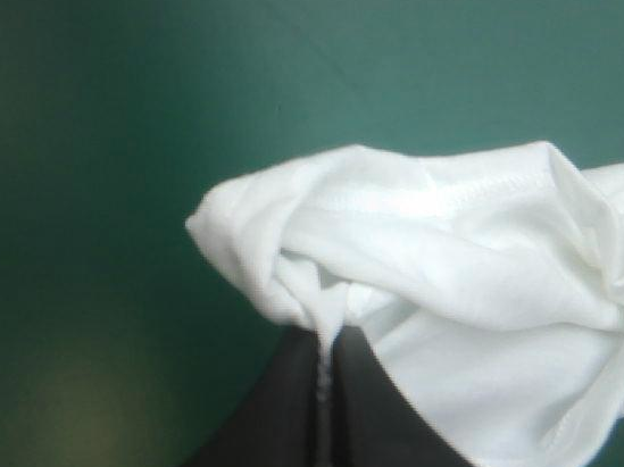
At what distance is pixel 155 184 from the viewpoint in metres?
0.279

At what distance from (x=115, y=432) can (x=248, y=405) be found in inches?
8.71

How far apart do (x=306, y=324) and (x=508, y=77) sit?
0.211m

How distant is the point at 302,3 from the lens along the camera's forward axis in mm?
279

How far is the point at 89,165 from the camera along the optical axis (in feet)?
0.913

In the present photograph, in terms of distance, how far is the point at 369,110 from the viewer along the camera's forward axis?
0.281 m

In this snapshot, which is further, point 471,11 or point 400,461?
point 471,11

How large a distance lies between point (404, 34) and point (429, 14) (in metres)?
0.016

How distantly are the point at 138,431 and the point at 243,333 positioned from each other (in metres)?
0.068

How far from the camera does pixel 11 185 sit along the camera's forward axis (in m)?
0.277

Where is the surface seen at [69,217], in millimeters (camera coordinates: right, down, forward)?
(-118, -8, 278)

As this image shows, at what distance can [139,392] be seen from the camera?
27.9 cm

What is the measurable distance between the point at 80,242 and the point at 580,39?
0.882 ft

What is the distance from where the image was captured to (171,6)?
277 millimetres

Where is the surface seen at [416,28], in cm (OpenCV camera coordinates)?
(5.3, -10.3, 28.0)

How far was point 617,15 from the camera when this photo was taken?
11.07 inches

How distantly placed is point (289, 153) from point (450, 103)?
0.279 feet

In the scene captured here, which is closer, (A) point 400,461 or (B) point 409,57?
(A) point 400,461

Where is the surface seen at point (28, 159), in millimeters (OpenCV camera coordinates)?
(-137, -36, 277)

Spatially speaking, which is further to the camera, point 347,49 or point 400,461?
point 347,49

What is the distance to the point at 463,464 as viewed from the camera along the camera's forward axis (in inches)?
2.78
